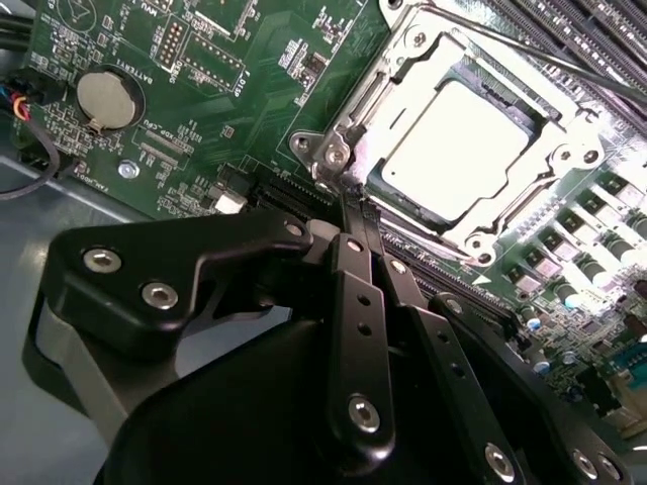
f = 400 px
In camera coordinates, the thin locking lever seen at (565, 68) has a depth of 13.3 cm.
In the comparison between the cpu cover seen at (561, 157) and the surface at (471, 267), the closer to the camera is the cpu cover seen at (561, 157).
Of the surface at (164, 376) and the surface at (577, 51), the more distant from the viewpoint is the surface at (577, 51).
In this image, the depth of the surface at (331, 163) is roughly 14.7 cm.
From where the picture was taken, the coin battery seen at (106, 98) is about 13.8 cm away.
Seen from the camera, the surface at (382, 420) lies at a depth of 6.4 cm.
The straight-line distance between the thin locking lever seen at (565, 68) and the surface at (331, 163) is 8.5 cm.
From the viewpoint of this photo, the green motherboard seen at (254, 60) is 13.6 cm away.
